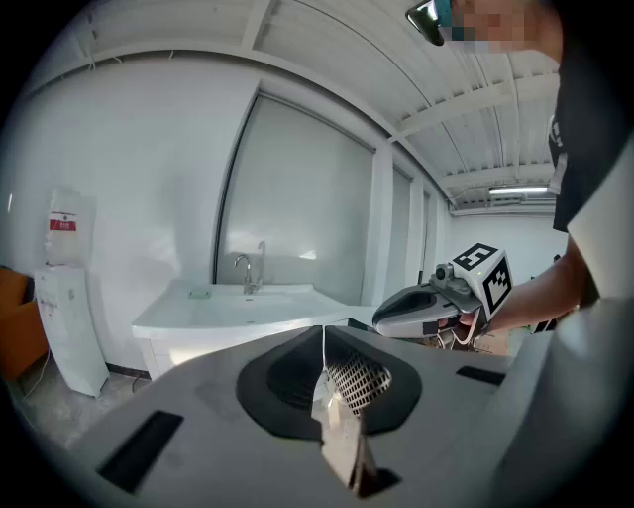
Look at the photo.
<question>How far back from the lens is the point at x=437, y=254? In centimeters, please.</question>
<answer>256.0 centimeters</answer>
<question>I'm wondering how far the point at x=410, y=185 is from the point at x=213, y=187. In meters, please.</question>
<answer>2.813 meters</answer>
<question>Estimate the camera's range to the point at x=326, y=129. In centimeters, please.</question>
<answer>134.0 centimeters</answer>
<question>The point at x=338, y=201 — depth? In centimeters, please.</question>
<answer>146.1 centimeters</answer>
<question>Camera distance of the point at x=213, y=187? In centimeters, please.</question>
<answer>78.0 centimeters</answer>
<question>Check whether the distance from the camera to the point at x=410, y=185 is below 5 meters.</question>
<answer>Yes</answer>
